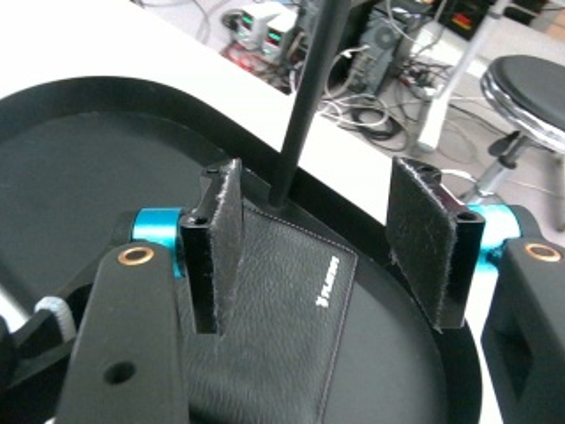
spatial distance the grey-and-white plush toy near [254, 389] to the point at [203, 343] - Not in frame.
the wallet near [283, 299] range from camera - 19 cm.
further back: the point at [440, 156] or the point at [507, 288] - The point at [440, 156].
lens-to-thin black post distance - 19 cm.
